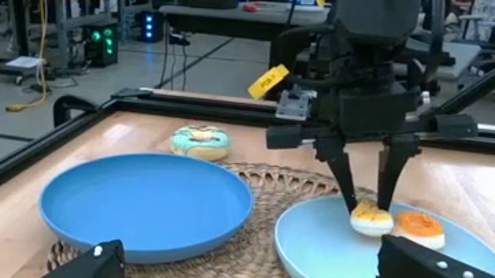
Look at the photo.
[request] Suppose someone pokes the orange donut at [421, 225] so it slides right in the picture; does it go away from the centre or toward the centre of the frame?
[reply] away from the centre
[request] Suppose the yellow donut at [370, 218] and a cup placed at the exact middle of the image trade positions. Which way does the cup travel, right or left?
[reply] right
